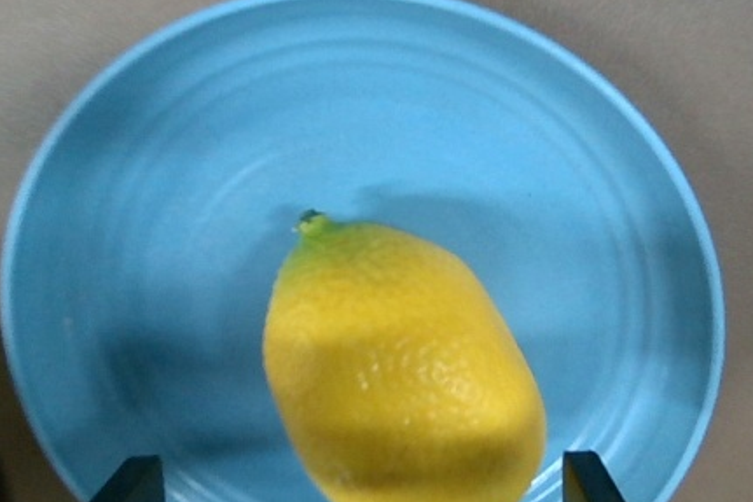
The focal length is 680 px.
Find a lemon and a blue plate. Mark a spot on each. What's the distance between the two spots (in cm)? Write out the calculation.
Lemon: pixel (400, 378), depth ≈ 14.9 cm
Blue plate: pixel (198, 196), depth ≈ 19.7 cm
Offset in the image plane ≈ 7.3 cm
Depth offset = 19.7 - 14.9 = 4.8 cm
Straight-line distance = √(offset in the image plane² + depth offset²) = √(7.3² + 4.8²) = 8.7 cm
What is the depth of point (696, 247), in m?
0.17
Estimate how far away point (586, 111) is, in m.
0.17
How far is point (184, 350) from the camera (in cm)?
21.2
